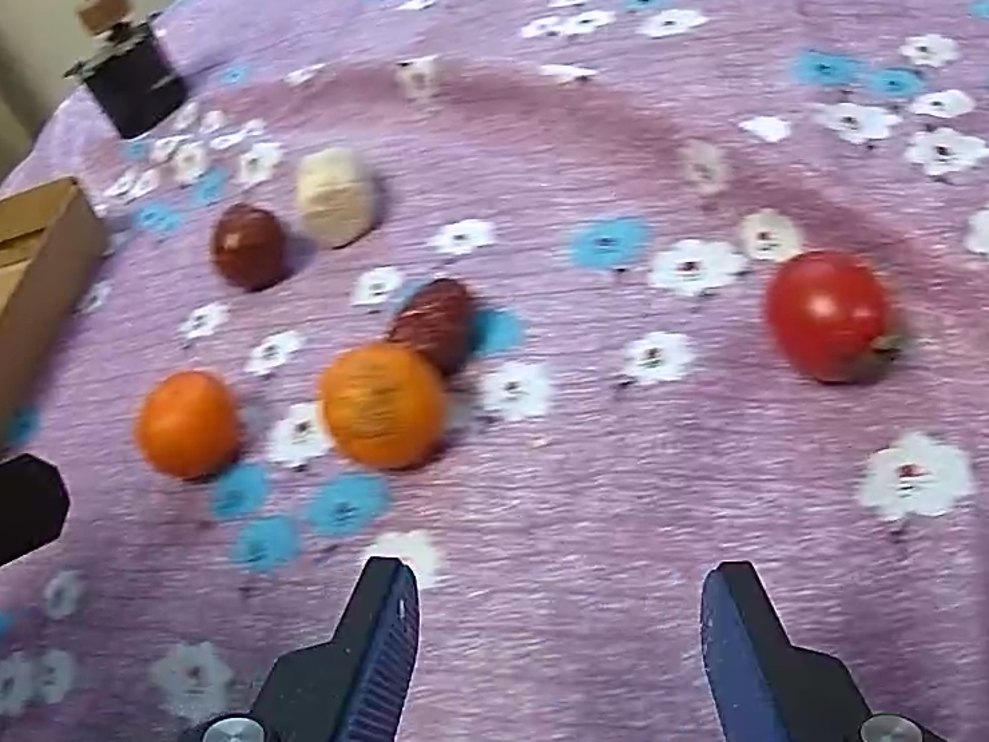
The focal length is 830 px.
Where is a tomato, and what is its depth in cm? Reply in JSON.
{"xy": [826, 314], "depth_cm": 17.6}
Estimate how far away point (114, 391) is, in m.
0.283
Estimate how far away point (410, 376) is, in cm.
20.2
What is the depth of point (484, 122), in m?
0.311
